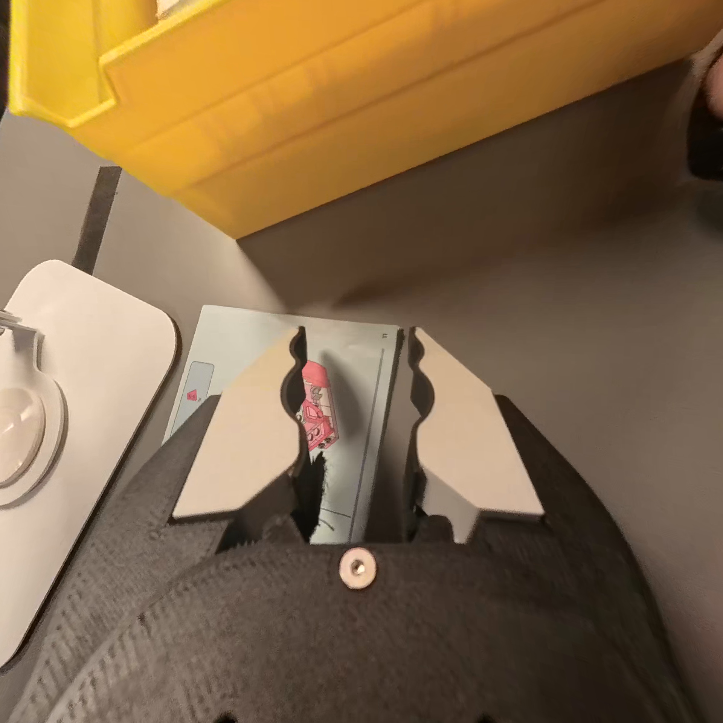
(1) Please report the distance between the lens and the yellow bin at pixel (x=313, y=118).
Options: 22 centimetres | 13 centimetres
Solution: 13 centimetres
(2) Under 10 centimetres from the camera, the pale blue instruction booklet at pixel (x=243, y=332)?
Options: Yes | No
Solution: No
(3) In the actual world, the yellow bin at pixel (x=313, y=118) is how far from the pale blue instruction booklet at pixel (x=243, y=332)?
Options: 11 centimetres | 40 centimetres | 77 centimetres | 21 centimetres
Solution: 11 centimetres
